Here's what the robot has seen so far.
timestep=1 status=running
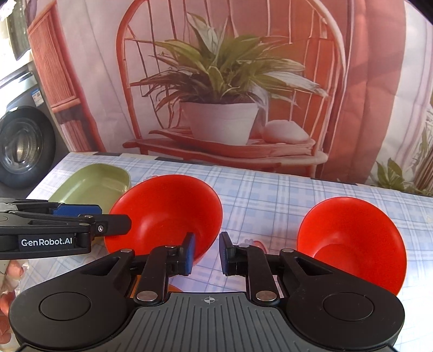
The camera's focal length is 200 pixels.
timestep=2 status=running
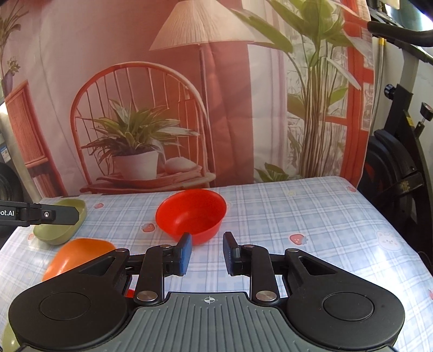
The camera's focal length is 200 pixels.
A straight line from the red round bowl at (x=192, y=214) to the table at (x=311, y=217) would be 230 millimetres long.
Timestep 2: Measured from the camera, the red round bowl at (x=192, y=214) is 385 millimetres away.
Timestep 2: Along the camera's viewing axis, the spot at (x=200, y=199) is 381 millimetres out.
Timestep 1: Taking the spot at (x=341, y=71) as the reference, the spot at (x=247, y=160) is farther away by 177 millimetres.
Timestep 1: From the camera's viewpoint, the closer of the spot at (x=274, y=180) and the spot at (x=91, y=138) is the spot at (x=274, y=180).
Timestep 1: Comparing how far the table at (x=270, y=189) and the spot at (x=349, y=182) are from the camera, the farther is the spot at (x=349, y=182).
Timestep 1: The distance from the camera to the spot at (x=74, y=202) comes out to 288 millimetres.
